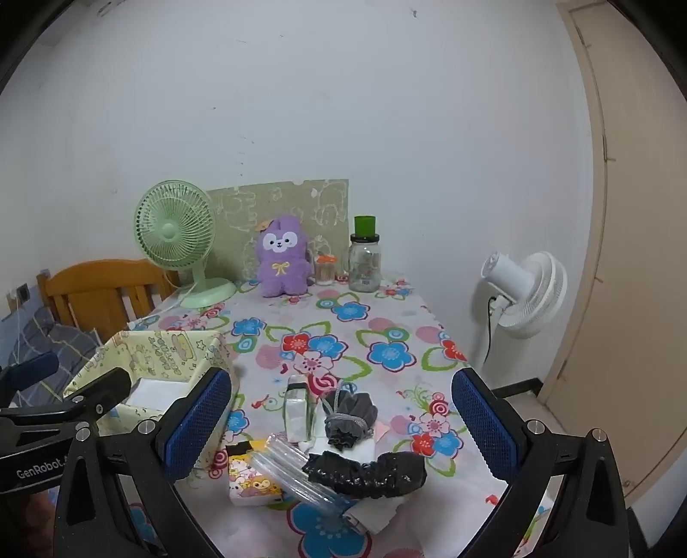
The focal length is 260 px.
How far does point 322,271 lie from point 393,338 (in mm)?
310

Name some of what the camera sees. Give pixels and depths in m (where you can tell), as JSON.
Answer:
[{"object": "small yellow cartoon packet", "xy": [251, 481], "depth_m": 0.196}, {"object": "grey drawstring pouch", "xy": [350, 414], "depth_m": 0.249}, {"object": "flower-patterned tablecloth", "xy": [387, 326], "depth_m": 0.513}, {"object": "purple plush animal", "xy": [284, 257], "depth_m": 0.647}, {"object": "black ruffled fabric band", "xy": [365, 472]}, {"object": "clear plastic sleeve", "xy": [296, 472]}]

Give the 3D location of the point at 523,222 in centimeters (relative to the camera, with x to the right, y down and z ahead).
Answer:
(65.8, -25.7, 76.5)

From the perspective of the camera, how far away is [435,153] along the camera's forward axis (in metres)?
0.671

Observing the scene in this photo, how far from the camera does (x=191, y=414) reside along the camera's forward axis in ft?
0.226

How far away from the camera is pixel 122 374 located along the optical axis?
111 millimetres

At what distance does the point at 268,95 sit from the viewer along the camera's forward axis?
57.2 cm

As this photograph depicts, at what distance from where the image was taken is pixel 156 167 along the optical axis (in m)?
0.611

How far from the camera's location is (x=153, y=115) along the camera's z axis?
0.534 m

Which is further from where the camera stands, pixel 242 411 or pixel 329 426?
pixel 242 411

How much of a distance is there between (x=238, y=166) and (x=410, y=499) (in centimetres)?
81.2

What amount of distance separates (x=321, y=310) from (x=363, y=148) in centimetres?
46.3

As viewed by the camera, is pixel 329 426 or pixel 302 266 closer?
pixel 329 426

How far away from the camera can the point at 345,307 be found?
0.598 m

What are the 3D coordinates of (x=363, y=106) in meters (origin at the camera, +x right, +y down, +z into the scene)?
(0.061, -0.528, 0.608)

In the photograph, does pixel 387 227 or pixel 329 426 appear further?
pixel 387 227

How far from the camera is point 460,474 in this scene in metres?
0.214

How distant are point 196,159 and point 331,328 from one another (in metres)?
0.630
